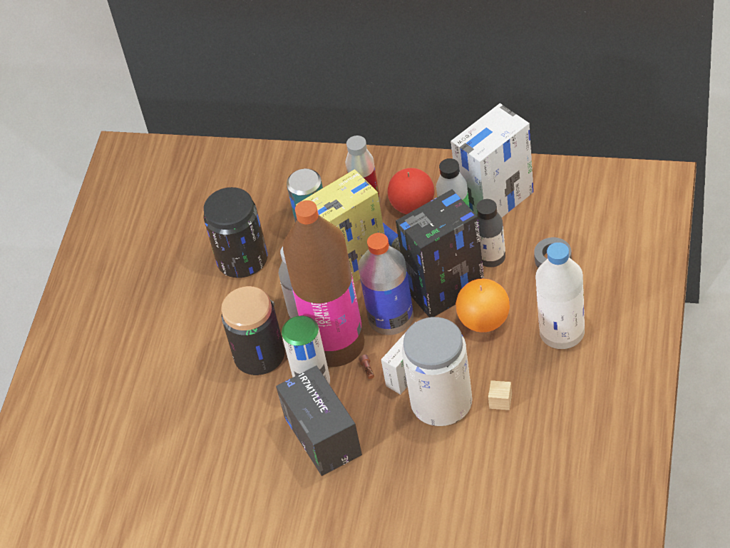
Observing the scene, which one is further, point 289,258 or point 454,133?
point 454,133

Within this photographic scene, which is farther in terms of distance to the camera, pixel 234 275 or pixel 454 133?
pixel 454 133

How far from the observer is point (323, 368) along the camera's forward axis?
2569mm

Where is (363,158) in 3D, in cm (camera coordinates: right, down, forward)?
(-0.2, -17.7, 272.9)

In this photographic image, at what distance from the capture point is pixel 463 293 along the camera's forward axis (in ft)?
8.56

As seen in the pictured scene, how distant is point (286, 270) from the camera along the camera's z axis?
2.59 m

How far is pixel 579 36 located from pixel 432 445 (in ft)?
2.52

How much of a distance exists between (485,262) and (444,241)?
0.17m

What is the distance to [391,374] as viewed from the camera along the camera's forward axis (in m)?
2.56

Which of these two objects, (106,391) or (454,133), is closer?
(106,391)

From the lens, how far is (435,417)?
252.3 cm

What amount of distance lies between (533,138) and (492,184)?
0.42 m

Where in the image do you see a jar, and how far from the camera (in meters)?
(437,371), 2.440 meters

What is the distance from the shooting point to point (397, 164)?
9.417ft

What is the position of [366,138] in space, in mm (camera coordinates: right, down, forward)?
(3, -242, 3176)

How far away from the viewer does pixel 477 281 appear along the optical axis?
8.579 ft

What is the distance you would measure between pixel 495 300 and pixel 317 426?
13.11 inches

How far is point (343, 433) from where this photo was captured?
97.27 inches
